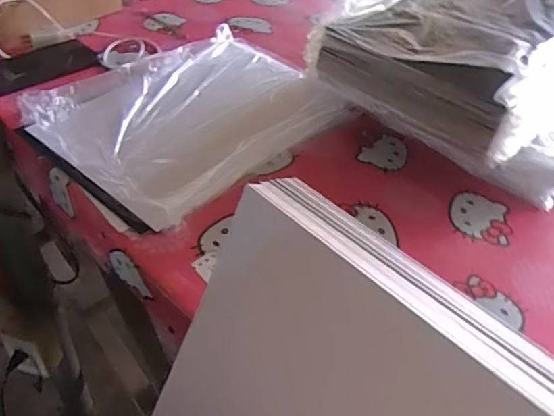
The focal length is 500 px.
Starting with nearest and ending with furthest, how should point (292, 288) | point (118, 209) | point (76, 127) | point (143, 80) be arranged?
point (292, 288), point (118, 209), point (76, 127), point (143, 80)

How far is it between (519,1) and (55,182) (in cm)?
70.4

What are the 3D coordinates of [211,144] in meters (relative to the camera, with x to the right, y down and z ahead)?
(-0.084, -0.082, 0.645)

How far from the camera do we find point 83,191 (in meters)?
0.570

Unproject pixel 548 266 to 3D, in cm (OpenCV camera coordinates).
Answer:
(29.8, 6.4, 54.9)

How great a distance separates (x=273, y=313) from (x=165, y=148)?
0.318 meters

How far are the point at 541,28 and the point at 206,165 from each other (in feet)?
1.630

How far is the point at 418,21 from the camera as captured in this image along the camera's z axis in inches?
25.88

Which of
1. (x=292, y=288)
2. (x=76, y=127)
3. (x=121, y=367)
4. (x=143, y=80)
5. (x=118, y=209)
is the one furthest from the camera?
(x=121, y=367)

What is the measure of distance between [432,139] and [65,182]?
0.438 m

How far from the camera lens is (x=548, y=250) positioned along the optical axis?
0.568 m

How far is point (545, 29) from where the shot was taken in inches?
27.17

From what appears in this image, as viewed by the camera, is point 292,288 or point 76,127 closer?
point 292,288

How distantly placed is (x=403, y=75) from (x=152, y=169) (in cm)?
32.2

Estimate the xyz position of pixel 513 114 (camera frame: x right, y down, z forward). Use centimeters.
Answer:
(25.2, -10.0, 53.4)

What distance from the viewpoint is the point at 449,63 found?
579mm

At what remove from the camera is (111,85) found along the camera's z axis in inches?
27.82

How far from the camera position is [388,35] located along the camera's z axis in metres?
0.636

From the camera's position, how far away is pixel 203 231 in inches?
21.45

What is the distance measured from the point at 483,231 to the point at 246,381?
1.093 feet

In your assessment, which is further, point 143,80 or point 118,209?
point 143,80

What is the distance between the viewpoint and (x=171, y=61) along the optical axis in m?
0.759
